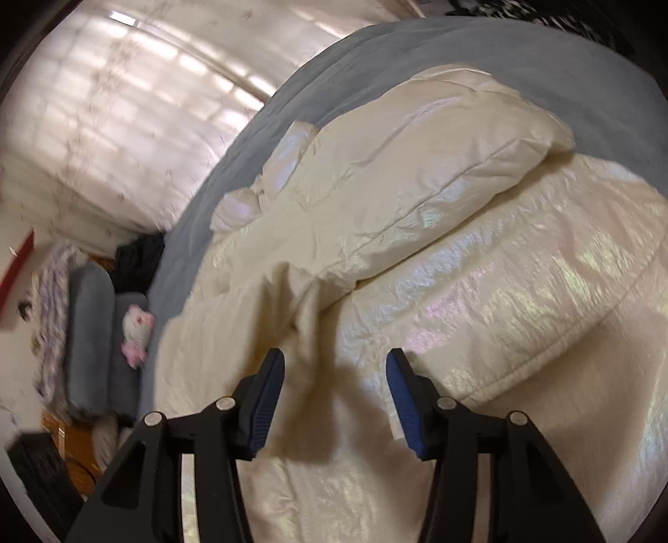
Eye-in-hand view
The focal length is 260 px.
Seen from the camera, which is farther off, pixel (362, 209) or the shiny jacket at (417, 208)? pixel (362, 209)
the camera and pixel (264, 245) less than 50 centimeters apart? Yes.
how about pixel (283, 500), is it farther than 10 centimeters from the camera Yes.
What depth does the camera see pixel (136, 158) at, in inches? 35.3
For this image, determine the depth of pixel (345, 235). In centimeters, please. 16.1
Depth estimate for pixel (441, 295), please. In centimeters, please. 12.7
